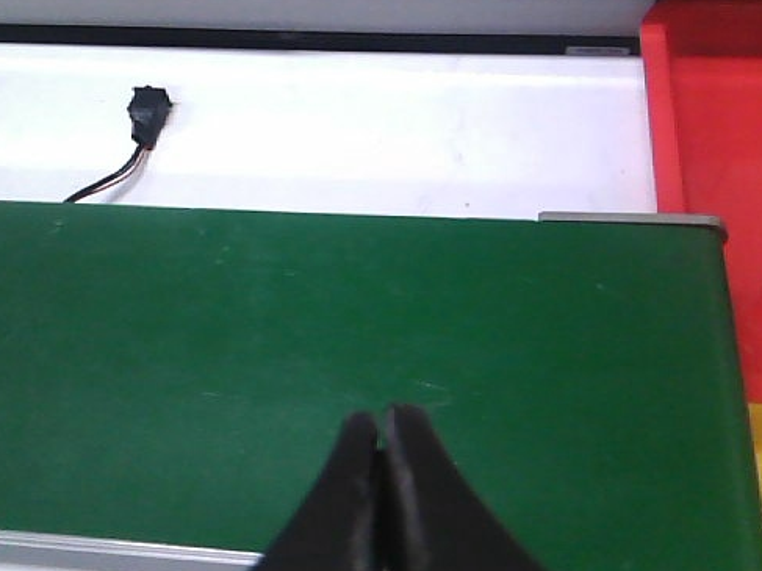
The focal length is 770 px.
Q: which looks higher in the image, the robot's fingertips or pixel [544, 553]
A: In the image, the robot's fingertips appear higher than pixel [544, 553].
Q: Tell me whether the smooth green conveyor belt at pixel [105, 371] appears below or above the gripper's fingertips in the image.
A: In the image, the smooth green conveyor belt at pixel [105, 371] is above the gripper's fingertips.
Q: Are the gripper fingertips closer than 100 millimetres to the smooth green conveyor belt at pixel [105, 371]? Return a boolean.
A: False
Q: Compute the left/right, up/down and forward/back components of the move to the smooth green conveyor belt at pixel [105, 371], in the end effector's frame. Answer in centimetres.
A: The hand-frame displacement from the fingertips to the smooth green conveyor belt at pixel [105, 371] is 11.5 centimetres left, 8.2 centimetres down and 18.1 centimetres forward.
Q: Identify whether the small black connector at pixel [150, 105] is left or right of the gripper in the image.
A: The lateral correction needed for the small black connector at pixel [150, 105] is to the left.
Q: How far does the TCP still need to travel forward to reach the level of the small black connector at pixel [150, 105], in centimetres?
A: The small black connector at pixel [150, 105] lies ahead of the gripper tips, along the gripper axis, by 37.1 centimetres.
